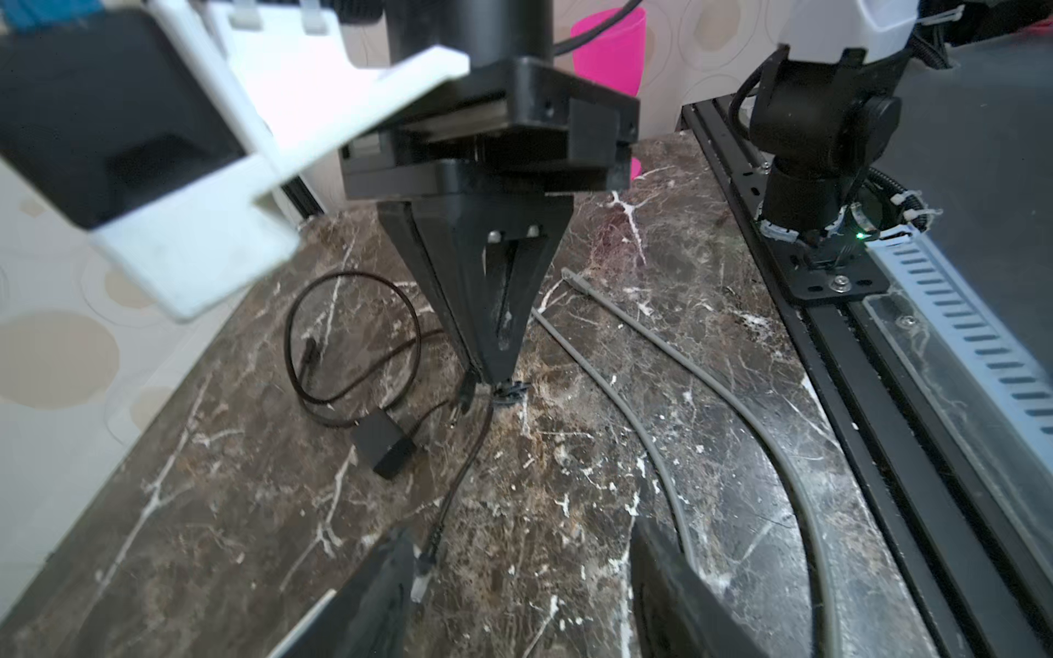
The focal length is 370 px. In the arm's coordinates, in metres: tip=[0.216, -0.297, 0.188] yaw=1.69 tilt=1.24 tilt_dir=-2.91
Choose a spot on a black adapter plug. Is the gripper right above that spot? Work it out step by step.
Black adapter plug: pixel (385, 446)
Spot straight below the gripper: (610, 630)
Offset right in the image ≈ -0.162 m
Offset up in the image ≈ 0.120 m
Image right, in the arm's axes = (cos(yaw), sin(yaw)) = (cos(1.69), sin(1.69)) = (-0.119, 0.993)
Image up, in the arm's axes = (-sin(yaw), cos(yaw)) = (-0.993, -0.119)
Move = offset right · image right + offset up · image up = -0.162 · (-0.119, 0.993) + 0.120 · (-0.993, -0.119) = (-0.100, -0.175) m
New position = tip + move = (0.216, -0.297) + (-0.100, -0.175) = (0.116, -0.472) m
Distance to move = √((-0.100)² + (-0.175)²) = 0.202 m
Lined up (within 0.02 m)? 0.202 ≥ 0.02, so no
